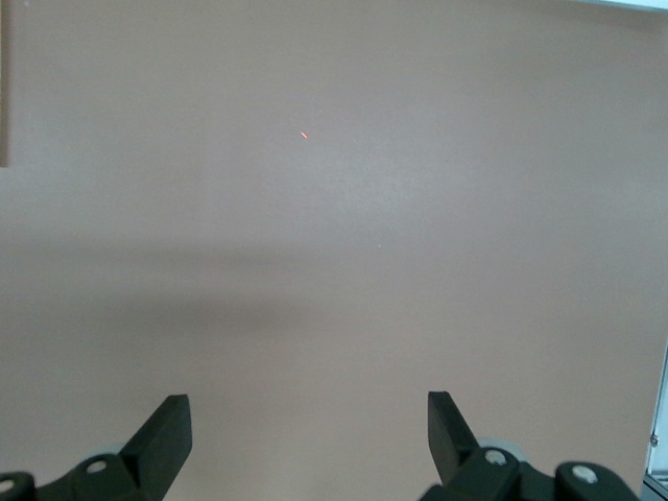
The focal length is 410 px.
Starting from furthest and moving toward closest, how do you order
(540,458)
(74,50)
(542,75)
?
1. (540,458)
2. (542,75)
3. (74,50)

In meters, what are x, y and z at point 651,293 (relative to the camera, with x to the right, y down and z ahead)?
(0.509, 0.067, 0.646)

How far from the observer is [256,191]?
0.581 m

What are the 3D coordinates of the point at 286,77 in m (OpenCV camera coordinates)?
(-0.071, -0.246, 0.567)

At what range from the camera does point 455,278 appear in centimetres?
61.8

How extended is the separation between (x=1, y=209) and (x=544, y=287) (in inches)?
31.62

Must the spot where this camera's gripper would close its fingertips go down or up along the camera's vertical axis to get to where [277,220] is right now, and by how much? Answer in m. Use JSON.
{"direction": "up", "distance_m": 0.105}

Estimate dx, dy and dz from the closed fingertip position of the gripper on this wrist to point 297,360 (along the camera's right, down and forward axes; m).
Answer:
(-0.048, 0.105, 0.449)

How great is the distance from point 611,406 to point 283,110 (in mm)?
707

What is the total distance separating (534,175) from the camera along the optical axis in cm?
61.0

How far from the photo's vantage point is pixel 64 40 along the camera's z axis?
21.24 inches

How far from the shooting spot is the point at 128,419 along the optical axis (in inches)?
23.71

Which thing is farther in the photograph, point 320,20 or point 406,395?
point 406,395

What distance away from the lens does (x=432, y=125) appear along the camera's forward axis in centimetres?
59.0

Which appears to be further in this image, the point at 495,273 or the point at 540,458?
the point at 540,458

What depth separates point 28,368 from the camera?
0.582m

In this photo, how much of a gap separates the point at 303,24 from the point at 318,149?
17.4 cm

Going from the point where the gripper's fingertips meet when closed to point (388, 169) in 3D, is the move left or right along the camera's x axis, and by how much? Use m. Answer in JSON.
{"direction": "right", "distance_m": 0.087}

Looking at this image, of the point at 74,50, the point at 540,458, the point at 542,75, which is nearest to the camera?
the point at 74,50

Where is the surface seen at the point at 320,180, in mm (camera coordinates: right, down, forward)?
(-23, -105, 586)

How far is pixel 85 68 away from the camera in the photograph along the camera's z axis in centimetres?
54.5

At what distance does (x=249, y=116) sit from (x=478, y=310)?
0.448 m

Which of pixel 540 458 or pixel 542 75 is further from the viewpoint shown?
pixel 540 458

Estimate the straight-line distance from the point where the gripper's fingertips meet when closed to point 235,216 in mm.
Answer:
454

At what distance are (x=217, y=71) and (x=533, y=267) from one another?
0.552 m

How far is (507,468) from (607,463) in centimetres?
77.4

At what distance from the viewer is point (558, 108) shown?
1.974 feet
